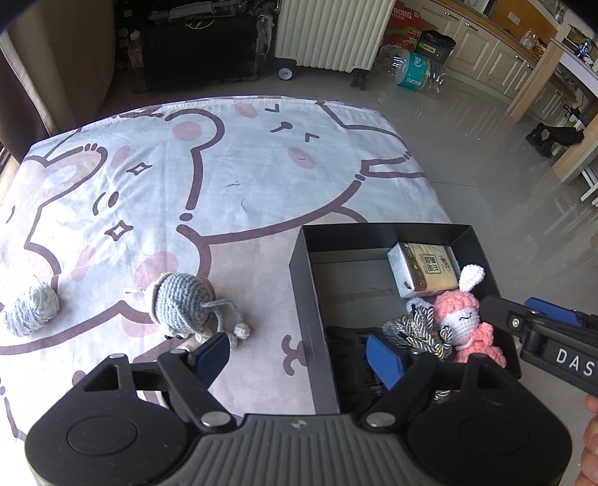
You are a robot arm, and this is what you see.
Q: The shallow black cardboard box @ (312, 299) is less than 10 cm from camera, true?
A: no
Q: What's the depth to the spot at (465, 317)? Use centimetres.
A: 23.0 cm
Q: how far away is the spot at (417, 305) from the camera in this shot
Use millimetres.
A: 255 mm
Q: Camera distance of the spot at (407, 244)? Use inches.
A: 10.6 in
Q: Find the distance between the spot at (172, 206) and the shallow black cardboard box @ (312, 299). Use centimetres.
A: 20.1 cm
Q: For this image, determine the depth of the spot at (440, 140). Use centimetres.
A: 77.9 cm
